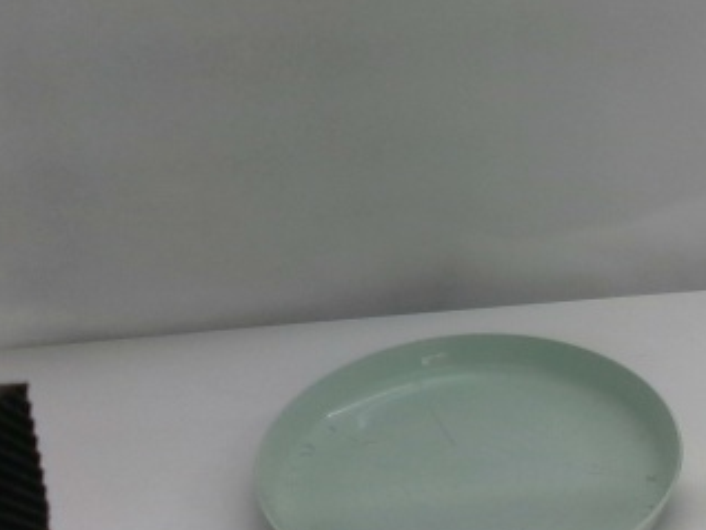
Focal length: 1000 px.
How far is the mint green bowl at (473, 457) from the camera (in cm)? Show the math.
Physical size ≈ 18.6 cm
Edges: (258, 457), (680, 457)
Size in the image = 680 - 258 = 422 px
Distance = focal length × physical size / size in the image = 1000 × 18.6 / 422 = 44.1 cm
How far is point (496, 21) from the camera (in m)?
0.572
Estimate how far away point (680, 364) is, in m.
0.525
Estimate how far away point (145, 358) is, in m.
0.584
